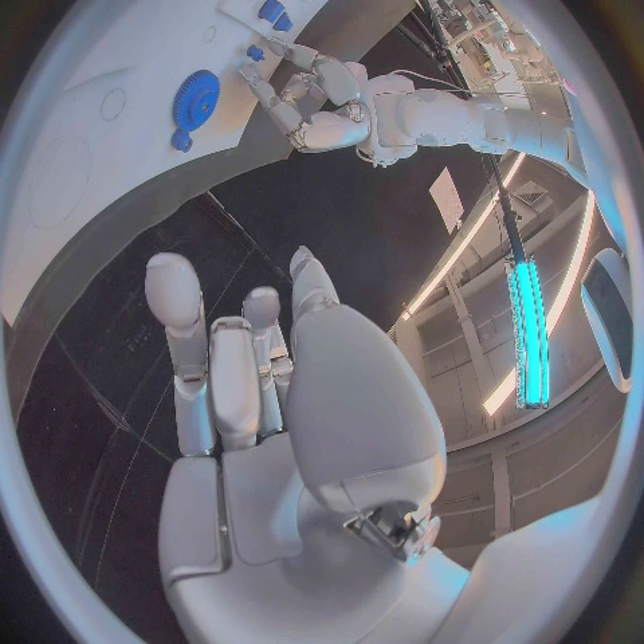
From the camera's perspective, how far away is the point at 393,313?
3.942 feet

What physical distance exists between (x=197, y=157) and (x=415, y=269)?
1.221 m

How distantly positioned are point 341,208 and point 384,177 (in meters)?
0.287

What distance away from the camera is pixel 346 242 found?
3.171ft

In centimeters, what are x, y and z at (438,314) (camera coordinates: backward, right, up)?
(-259.5, 202.1, 8.7)

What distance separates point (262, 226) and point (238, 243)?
144mm

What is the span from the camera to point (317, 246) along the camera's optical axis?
955 millimetres

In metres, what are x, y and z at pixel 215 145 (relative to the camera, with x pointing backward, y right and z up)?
(-0.211, -0.161, 0.226)

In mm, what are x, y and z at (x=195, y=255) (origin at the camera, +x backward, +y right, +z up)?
(-662, -522, 228)

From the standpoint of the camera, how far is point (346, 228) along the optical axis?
3.068ft

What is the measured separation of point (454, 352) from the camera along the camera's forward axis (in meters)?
2.297

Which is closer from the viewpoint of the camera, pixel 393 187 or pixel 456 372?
pixel 393 187

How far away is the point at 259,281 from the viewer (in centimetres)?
86.3

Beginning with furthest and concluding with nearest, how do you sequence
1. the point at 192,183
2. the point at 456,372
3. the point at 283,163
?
the point at 456,372, the point at 283,163, the point at 192,183

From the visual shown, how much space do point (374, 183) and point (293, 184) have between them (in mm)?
437

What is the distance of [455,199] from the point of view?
0.894 metres

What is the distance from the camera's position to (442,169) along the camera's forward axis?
2.679ft

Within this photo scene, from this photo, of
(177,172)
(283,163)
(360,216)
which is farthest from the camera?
(360,216)

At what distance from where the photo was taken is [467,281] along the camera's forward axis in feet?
7.733

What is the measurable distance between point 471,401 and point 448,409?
36.2 cm

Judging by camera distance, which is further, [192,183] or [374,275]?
[374,275]

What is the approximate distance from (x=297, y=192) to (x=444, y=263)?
7.224 ft

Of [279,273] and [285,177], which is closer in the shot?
[285,177]
